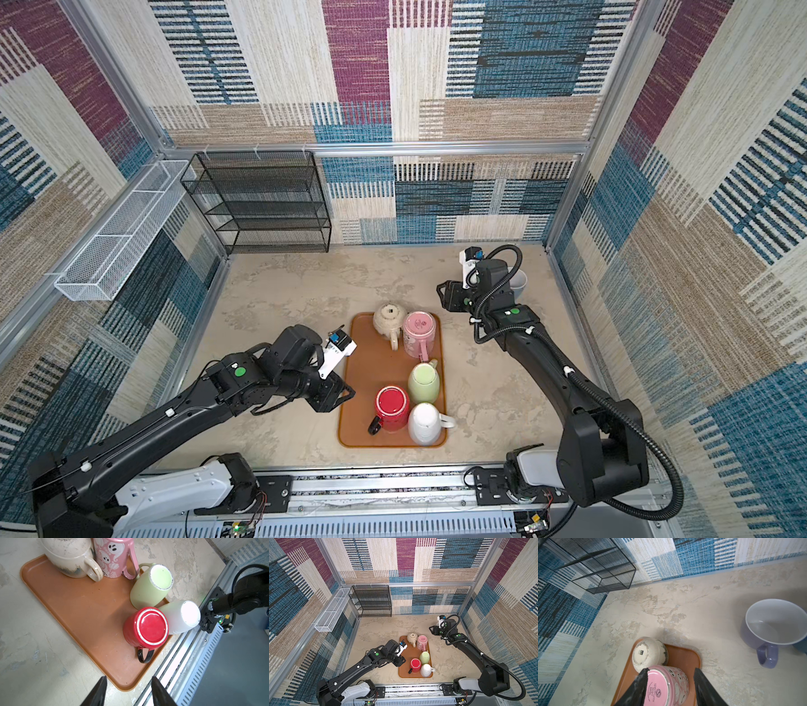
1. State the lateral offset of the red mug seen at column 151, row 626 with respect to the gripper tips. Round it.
right by 5 centimeters
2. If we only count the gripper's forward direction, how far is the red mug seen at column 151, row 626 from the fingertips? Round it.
about 10 centimeters
